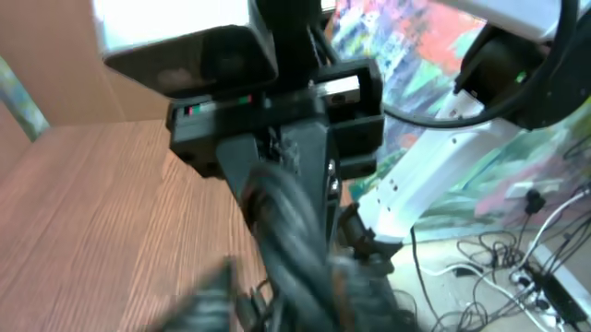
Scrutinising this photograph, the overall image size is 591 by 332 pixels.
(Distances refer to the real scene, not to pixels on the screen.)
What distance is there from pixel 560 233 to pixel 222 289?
203.8 cm

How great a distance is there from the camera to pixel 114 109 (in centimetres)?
83.9

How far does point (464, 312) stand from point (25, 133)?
1702 millimetres

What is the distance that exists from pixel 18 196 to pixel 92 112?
0.286 meters

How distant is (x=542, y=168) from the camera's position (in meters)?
1.277

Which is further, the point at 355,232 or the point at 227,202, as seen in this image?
the point at 227,202

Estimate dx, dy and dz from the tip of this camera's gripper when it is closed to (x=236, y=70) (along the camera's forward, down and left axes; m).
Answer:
(0.004, -0.065, 0.019)

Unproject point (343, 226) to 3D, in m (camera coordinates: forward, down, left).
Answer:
(0.421, 0.084, -0.065)

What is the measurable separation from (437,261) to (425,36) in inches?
43.71

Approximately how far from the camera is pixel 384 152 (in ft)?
3.633

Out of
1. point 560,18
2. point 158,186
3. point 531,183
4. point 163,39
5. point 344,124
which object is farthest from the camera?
point 531,183

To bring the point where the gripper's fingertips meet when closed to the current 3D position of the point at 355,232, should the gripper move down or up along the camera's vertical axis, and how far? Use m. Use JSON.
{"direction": "down", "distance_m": 0.055}

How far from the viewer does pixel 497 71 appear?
274mm

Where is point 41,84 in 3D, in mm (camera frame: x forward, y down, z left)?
(771, -213, 664)

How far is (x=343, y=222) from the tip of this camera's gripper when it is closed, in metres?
0.336

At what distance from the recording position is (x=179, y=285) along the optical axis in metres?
0.512

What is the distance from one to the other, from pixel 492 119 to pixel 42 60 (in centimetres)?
95.1

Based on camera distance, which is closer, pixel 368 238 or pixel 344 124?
pixel 344 124

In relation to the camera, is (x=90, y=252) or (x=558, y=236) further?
(x=558, y=236)

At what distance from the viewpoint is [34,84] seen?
0.770 m

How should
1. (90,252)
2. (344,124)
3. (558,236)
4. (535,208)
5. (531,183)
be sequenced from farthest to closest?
(558,236), (535,208), (531,183), (90,252), (344,124)

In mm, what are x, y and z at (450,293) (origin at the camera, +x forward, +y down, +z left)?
(1353, 580, -699)

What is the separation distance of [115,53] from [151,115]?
880 mm

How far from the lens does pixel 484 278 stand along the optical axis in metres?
1.407

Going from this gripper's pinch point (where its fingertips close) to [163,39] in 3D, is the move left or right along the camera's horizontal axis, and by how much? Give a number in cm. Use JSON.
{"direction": "left", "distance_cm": 3.3}

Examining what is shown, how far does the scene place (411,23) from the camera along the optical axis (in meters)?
0.789

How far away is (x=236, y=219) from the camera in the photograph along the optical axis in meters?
0.613
